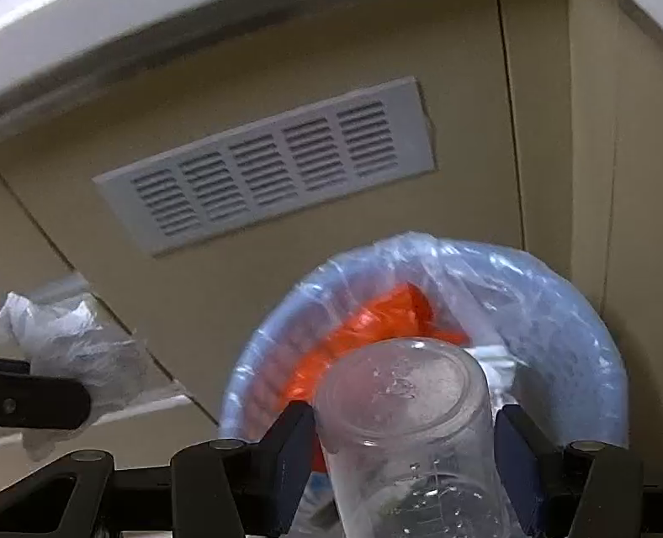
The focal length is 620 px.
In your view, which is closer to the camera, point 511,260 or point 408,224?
point 511,260

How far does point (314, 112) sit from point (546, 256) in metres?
0.251

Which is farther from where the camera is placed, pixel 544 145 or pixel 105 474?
pixel 544 145

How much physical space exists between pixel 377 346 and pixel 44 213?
360 millimetres

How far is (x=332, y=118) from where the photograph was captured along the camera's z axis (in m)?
0.399

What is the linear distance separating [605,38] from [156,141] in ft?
0.928

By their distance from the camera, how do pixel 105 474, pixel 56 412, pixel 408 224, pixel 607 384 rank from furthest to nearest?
pixel 408 224 > pixel 607 384 > pixel 56 412 > pixel 105 474

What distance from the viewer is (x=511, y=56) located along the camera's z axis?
374 mm

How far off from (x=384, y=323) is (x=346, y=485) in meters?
0.283

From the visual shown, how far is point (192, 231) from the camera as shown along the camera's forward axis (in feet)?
1.508

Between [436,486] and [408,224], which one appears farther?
[408,224]

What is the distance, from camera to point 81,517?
0.237 feet

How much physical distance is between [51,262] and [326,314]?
0.738ft

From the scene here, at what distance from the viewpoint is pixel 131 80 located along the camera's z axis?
36.3 cm

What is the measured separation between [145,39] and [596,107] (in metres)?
0.276

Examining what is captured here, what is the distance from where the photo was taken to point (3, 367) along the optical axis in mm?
216

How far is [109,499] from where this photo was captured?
8.2cm

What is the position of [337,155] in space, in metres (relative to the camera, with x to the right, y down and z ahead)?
(0.004, -0.076, 0.421)

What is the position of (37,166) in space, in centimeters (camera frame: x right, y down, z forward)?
(-20.4, -7.0, 39.8)

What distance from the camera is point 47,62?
12.62 inches

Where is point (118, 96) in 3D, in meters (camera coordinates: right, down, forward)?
(-0.135, -0.107, 0.369)

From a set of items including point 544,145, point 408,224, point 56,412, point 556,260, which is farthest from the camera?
point 556,260

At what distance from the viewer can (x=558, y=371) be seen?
1.214ft
